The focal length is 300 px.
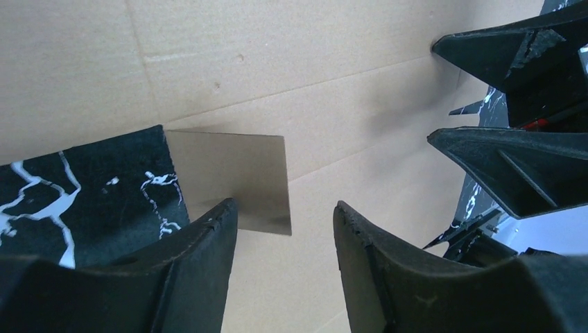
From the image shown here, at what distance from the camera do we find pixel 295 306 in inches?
10.23

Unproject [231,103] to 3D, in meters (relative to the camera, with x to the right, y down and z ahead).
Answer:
(-0.029, -0.033, 0.152)

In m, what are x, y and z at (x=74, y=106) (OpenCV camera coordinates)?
(-0.083, -0.024, 0.114)

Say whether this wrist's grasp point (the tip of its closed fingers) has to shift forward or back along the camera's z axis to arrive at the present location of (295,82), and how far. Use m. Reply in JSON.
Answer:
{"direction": "forward", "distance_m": 0.020}

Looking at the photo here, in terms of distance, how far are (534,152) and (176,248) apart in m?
0.19

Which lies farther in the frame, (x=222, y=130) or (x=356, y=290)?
(x=222, y=130)

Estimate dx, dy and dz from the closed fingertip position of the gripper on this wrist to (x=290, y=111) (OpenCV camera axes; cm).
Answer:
(0.4, -5.2, 2.7)

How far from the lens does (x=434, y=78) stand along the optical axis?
247 millimetres

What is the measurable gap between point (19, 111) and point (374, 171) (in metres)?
0.22

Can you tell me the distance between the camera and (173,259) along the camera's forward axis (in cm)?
7.5

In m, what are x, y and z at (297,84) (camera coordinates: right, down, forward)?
(0.005, -0.048, 0.171)

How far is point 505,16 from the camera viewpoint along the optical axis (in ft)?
0.90

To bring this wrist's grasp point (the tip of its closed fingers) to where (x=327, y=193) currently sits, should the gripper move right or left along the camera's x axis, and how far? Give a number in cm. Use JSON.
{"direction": "right", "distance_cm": 3.2}

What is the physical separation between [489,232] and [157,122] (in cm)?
58.3

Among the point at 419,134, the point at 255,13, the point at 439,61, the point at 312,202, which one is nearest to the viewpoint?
the point at 255,13

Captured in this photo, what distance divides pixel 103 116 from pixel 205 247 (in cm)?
7.2

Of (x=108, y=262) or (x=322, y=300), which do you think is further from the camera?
(x=322, y=300)

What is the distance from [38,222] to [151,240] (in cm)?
4.9

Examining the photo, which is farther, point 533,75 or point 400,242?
point 533,75

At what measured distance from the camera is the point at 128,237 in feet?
0.49

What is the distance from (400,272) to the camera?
0.205ft

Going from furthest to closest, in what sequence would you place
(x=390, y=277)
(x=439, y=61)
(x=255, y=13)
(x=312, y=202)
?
(x=439, y=61)
(x=312, y=202)
(x=255, y=13)
(x=390, y=277)

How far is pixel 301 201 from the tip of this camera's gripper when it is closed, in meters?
0.07

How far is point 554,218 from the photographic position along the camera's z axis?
2.018 ft

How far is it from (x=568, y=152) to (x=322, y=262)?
0.18 metres

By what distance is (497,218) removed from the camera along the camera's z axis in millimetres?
520

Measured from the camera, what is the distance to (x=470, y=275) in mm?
41
